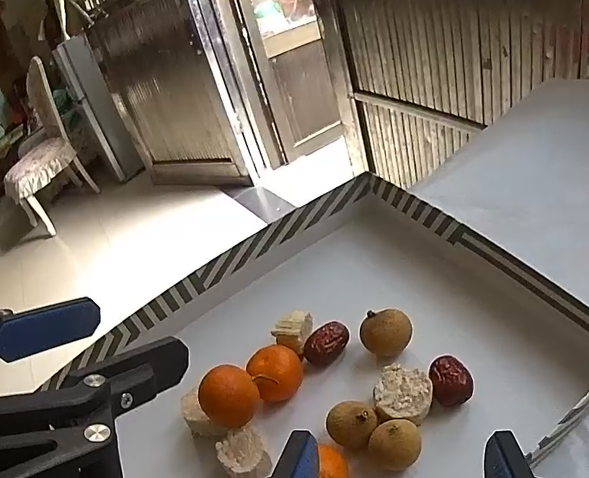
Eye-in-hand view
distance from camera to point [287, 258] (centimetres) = 32
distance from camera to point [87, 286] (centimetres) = 192
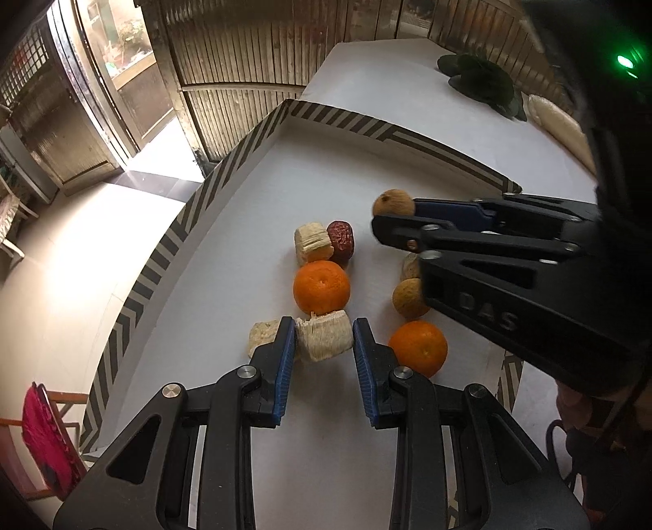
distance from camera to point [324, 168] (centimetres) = 19
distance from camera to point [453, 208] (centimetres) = 13
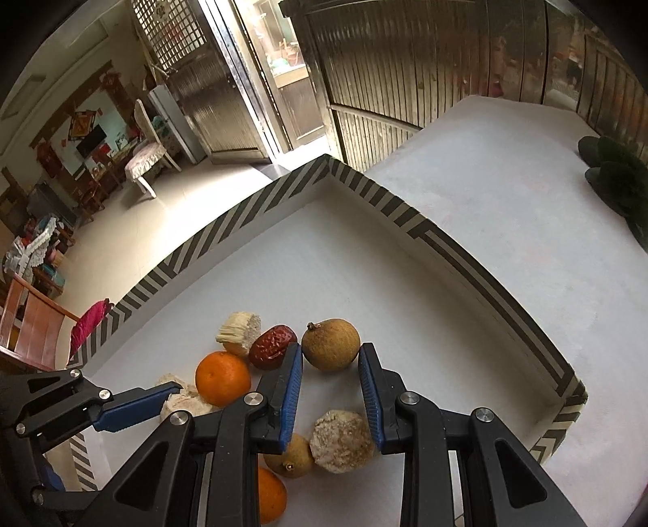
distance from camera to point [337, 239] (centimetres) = 17
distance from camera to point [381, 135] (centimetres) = 73
